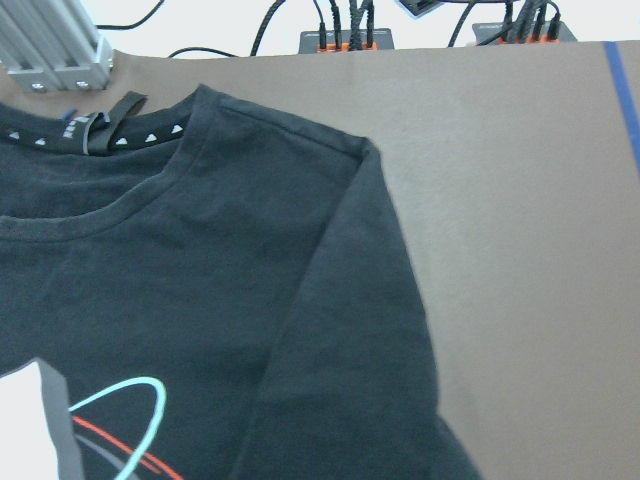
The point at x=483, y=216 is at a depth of 30.0 cm.
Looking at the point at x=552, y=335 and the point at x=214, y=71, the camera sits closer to the point at x=552, y=335.
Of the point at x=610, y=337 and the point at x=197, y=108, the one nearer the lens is the point at x=610, y=337.
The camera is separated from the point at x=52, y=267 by 29.6 cm.
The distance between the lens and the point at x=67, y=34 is 29.6 cm.
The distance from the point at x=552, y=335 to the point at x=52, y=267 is 31.1 cm.
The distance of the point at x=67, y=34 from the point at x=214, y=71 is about 9.8 cm.
